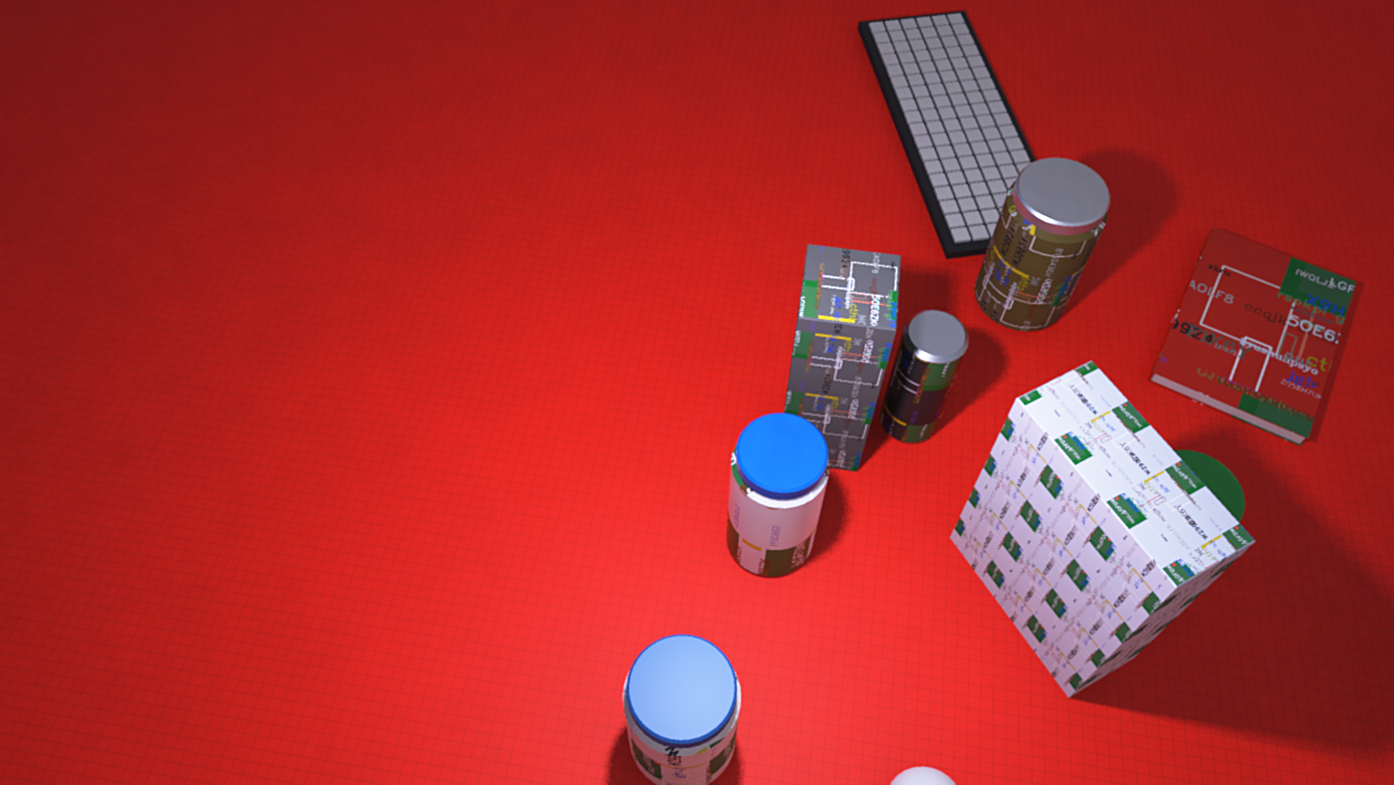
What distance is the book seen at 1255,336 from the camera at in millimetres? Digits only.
1009
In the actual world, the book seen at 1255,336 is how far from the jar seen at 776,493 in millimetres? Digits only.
543
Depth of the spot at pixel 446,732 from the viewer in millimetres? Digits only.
816
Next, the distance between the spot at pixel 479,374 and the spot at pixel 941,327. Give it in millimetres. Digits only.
423
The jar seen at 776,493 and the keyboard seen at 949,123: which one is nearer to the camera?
jar
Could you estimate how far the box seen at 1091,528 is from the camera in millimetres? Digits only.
707
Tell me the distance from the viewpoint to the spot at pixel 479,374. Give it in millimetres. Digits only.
996
